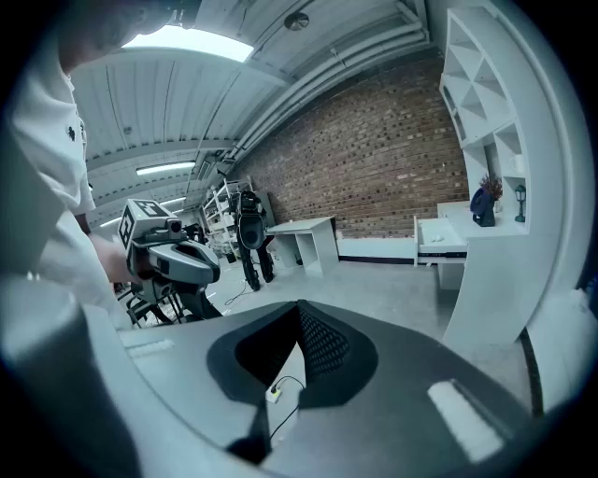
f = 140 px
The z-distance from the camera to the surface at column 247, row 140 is 7.9 feet.
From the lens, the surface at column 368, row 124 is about 4.4 feet away.
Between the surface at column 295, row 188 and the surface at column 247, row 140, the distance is 4.7 feet.
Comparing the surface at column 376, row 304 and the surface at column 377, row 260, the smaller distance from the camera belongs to the surface at column 376, row 304.
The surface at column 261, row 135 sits 7.5 feet from the camera.
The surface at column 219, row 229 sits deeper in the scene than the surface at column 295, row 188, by 5.9 feet.
